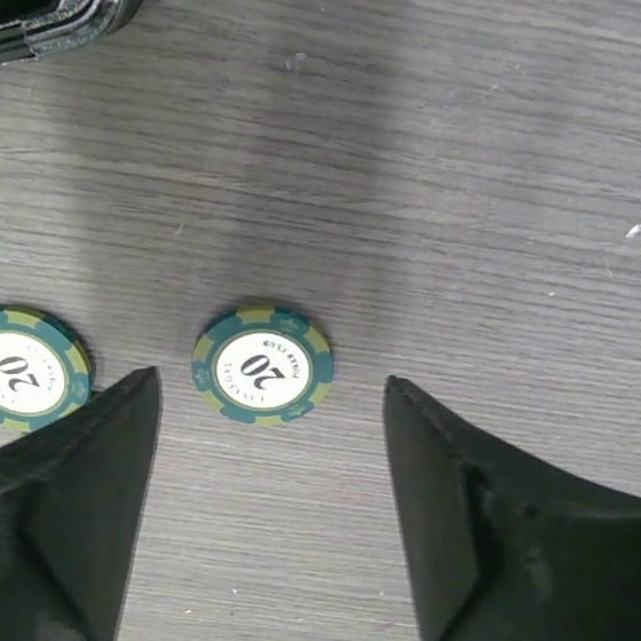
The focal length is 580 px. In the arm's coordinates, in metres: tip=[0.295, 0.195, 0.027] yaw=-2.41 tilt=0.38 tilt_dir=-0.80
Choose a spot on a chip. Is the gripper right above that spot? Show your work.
Chip: pixel (262, 366)
Going straight down, the gripper lands at: (269, 357)
Offset right in the picture ≈ -0.002 m
Offset up in the picture ≈ -0.004 m
Picture right, in the arm's axes = (cos(yaw), sin(yaw)) = (cos(-2.41), sin(-2.41)) = (-0.744, -0.668)
Picture up, in the arm's axes = (-sin(yaw), cos(yaw)) = (0.668, -0.744)
Move = offset right × picture right + offset up × picture up = -0.002 × (-0.744, -0.668) + (-0.004) × (0.668, -0.744) = (-0.001, 0.004) m
Target = tip + move = (0.295, 0.195) + (-0.001, 0.004) = (0.294, 0.199) m
Distance to move = √((-0.001)² + 0.004²) = 0.004 m
Lined up (within 0.02 m)? 0.004 < 0.02, so yes
